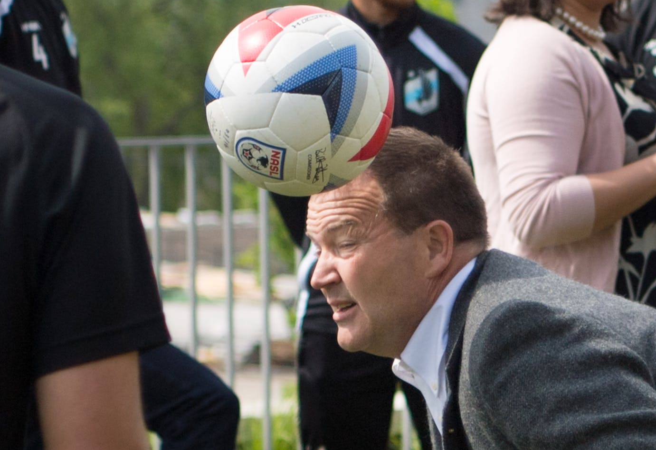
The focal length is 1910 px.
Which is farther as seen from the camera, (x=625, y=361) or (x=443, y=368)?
(x=443, y=368)

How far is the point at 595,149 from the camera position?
572 centimetres

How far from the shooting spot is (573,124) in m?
5.53

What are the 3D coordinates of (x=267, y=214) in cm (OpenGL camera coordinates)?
(-31, 5, -978)

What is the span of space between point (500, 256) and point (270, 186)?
22.1 inches

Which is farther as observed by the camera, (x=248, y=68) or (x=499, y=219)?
(x=499, y=219)

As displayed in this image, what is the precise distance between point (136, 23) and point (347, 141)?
181 ft

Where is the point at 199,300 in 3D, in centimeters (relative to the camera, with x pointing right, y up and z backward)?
(-108, -63, -1592)

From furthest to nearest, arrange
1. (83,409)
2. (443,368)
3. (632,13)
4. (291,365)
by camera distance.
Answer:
(291,365) → (632,13) → (443,368) → (83,409)

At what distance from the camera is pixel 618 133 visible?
5.73 m

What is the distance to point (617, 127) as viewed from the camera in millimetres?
5717

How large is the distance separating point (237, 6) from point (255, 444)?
53.4m

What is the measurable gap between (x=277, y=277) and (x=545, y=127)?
1203 centimetres

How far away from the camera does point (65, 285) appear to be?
257 cm

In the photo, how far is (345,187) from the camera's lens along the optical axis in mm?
4894

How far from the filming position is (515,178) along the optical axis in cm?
558

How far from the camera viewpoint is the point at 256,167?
4332 mm

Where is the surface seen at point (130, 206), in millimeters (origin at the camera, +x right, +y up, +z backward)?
(-284, 26, -2739)

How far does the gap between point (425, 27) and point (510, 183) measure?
1467 millimetres

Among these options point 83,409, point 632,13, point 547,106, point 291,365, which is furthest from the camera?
point 291,365

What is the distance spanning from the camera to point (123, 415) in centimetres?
265

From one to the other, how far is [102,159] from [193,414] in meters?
3.52

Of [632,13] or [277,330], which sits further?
[277,330]
